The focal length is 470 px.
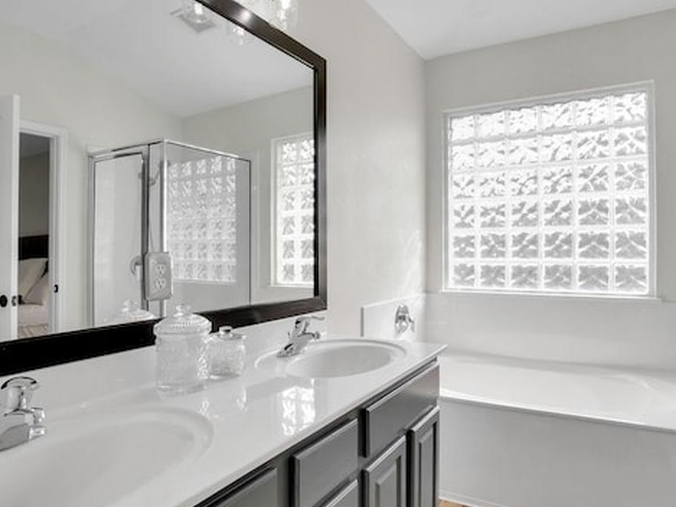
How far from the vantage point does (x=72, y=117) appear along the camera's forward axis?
1.11 metres

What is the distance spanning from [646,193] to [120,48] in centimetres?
271

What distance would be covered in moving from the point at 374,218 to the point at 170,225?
130cm

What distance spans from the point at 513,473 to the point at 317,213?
143 cm

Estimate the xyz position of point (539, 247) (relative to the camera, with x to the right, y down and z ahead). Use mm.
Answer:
(1272, -41, 2893)

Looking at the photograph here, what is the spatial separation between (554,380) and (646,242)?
37.5 inches

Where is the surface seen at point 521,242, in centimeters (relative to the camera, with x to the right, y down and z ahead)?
(118, -7, 296)

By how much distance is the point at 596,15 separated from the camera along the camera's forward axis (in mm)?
2568

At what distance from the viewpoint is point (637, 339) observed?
8.53 ft

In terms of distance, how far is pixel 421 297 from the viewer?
3129mm

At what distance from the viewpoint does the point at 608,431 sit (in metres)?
1.88

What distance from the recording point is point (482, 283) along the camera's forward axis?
3077 mm

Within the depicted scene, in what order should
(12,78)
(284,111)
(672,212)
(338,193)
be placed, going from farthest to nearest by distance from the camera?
(672,212) > (338,193) > (284,111) > (12,78)

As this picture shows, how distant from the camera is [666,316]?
99.7 inches

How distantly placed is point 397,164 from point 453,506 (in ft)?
5.93

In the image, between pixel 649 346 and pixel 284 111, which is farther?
pixel 649 346

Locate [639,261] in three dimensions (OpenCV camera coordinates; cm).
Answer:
(174, 5, 263)

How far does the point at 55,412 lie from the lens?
103 cm

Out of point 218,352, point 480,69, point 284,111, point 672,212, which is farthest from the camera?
point 480,69

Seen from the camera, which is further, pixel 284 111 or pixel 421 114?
pixel 421 114

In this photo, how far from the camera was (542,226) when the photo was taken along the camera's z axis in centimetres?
288

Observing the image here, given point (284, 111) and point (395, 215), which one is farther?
point (395, 215)

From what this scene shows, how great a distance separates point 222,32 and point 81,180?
28.3 inches
